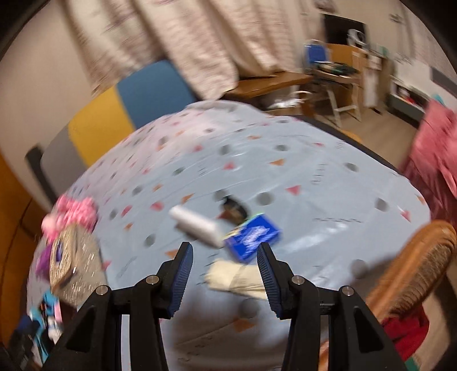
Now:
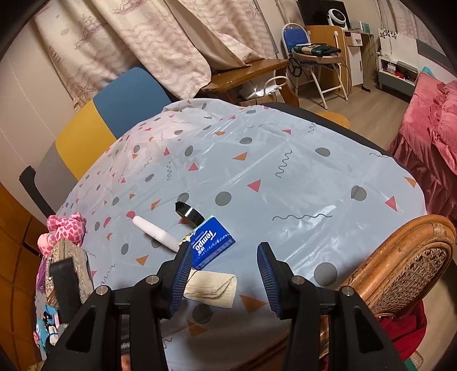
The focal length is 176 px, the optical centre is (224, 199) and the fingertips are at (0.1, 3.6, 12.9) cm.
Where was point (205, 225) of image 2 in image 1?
[254, 221]
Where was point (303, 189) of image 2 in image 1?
[336, 197]
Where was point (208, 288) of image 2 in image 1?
[256, 282]
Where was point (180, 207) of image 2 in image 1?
[229, 202]
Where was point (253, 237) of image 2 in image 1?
[298, 235]
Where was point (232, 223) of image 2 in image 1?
[279, 221]
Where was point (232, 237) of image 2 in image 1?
[282, 233]
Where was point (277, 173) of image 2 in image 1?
[312, 181]
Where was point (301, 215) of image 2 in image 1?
[336, 218]
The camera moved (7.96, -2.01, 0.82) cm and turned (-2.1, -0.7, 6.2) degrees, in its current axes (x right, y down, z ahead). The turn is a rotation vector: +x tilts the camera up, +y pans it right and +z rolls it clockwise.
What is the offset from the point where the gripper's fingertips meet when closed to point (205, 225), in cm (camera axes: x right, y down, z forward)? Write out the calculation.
Match in image 1: (254, 221)
Lens distortion: small
With the camera's turn undone = (254, 221) rotated by (2.1, 0.7, -6.2) degrees = (258, 211)
Parallax in x = 258 - 205 = 53 px
Pixels from centre = 258 - 224 = 34 px
Depth = (focal length × move right - pixels from centre × move ahead) / parallax = (176 × 7.96 - 34 × 0.82) / 53 = (1400.96 - 27.88) / 53 = 1373.08 / 53 = 25.9 cm
Right of the camera = (x - centre x) × depth / focal length = (205 - 224) × 25.9 / 176 = -2.8 cm
Down from the camera = (y - centre y) × depth / focal length = (225 - 199) × 25.9 / 176 = 3.8 cm
From the fingertips = (right, down, depth) - fingertips = (-2.8, 3.8, 25.9) - (0.1, 3.6, 12.9) = (-2.9, 0.2, 13.0) cm
Between the fingers? no
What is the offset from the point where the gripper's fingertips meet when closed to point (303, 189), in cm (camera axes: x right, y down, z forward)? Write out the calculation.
Match in image 1: (336, 197)
Lens distortion: too large to triangulate
Depth by eye ≈ 26.1 cm
Right of the camera ≈ 12.6 cm
Down from the camera ≈ -1.5 cm
From the fingertips = (right, down, depth) - fingertips = (12.6, -1.5, 26.1) - (0.1, 3.6, 12.9) = (12.5, -5.1, 13.2) cm
Between the fingers? no
